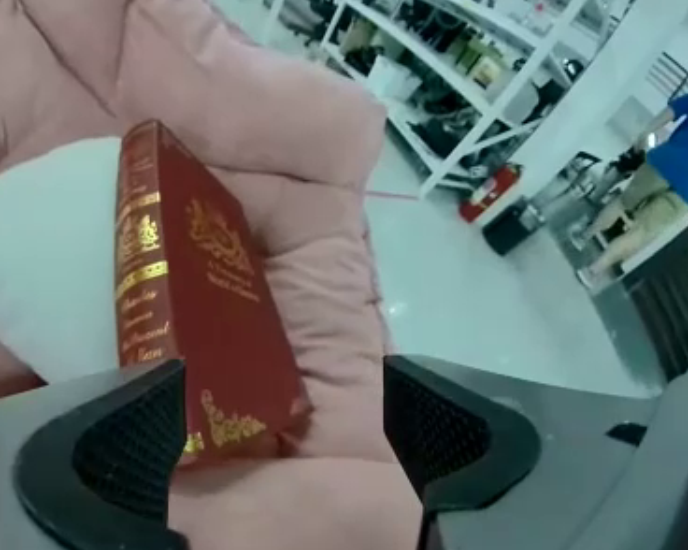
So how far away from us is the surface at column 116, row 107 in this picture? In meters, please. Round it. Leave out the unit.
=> 0.23
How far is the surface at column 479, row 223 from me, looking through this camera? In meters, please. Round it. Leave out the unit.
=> 1.81
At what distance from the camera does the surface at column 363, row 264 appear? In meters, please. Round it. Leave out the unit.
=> 0.43
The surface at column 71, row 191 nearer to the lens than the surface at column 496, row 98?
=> yep
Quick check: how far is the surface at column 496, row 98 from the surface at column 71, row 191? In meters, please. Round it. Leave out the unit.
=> 1.82
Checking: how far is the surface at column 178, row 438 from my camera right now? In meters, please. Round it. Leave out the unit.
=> 0.08
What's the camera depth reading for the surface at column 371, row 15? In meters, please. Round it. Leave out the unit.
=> 1.74
